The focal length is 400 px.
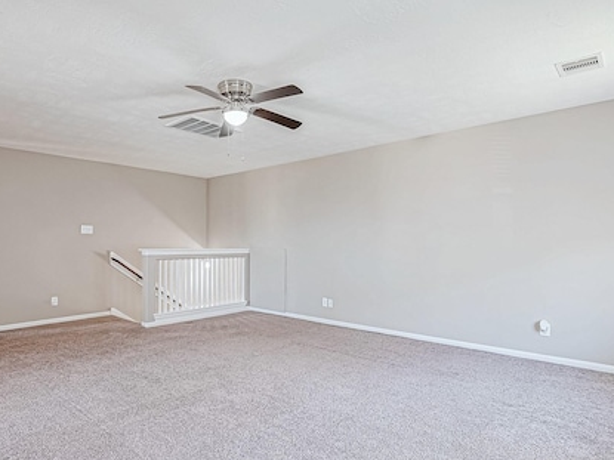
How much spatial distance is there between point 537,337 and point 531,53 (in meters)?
2.84

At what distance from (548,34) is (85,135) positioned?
4630mm

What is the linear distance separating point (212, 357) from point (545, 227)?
369 cm

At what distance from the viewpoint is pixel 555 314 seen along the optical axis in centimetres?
444

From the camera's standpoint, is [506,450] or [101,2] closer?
[101,2]

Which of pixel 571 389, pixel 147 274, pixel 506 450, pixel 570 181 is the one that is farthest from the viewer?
pixel 147 274

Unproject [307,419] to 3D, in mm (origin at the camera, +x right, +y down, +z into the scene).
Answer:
(-18, 1312, 2773)

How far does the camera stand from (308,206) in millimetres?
6424

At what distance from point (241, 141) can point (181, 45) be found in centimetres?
257

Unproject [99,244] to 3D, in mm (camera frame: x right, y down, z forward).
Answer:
(-3356, 240, 6091)

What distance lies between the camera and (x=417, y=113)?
4397 mm

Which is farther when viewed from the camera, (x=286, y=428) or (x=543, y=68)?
(x=543, y=68)

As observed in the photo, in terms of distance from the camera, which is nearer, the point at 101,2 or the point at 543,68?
the point at 101,2

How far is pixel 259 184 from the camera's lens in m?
7.07

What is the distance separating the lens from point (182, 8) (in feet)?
7.47

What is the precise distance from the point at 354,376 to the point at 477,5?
2.93 meters

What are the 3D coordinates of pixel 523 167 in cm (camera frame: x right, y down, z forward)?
(223, -65, 470)

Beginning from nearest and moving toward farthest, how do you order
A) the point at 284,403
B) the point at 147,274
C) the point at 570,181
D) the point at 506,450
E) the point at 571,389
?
the point at 506,450 < the point at 284,403 < the point at 571,389 < the point at 570,181 < the point at 147,274

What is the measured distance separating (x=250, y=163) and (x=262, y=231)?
1.19 m

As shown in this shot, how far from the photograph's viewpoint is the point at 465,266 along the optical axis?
16.4ft

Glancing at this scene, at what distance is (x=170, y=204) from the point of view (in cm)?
718

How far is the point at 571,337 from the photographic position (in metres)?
4.37

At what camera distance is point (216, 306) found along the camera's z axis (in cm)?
649
